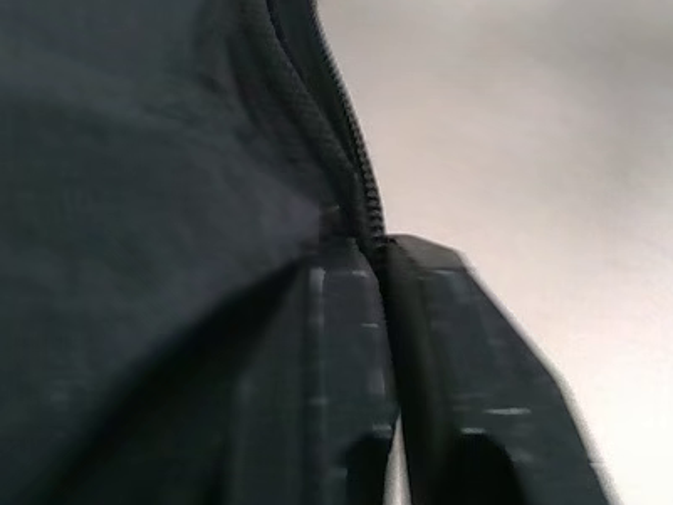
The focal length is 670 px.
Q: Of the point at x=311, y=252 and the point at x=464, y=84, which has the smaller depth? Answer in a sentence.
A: Of the point at x=311, y=252 and the point at x=464, y=84, the shallower in depth is the point at x=311, y=252.
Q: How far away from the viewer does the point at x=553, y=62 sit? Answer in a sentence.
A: From the viewpoint of this photo, the point at x=553, y=62 is 19.1 centimeters away.
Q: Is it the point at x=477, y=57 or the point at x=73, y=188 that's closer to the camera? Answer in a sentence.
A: Looking at the point at x=477, y=57 and the point at x=73, y=188, what sits nearer the lens is the point at x=73, y=188.
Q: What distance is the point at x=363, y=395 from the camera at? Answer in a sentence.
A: Relative to the camera, the point at x=363, y=395 sits at a depth of 6.6 centimeters.
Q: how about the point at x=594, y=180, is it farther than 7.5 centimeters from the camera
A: yes
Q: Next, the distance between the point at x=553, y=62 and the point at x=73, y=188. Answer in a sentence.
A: A straight line from the point at x=553, y=62 to the point at x=73, y=188 would be 14.4 centimeters long.
